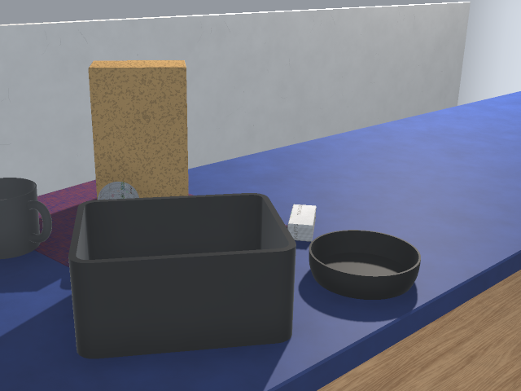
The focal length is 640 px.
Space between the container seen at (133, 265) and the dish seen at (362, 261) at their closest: 0.045 m
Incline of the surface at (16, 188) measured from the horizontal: 88 deg
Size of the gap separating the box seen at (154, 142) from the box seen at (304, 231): 0.143 m
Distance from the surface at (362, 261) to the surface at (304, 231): 0.087 m
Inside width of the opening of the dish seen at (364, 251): 0.114 m
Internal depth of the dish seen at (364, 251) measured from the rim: 0.026 m
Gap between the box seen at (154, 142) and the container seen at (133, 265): 0.193 m
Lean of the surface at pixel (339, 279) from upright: 4 deg
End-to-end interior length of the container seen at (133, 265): 0.180 m
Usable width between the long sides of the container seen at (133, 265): 0.136 m
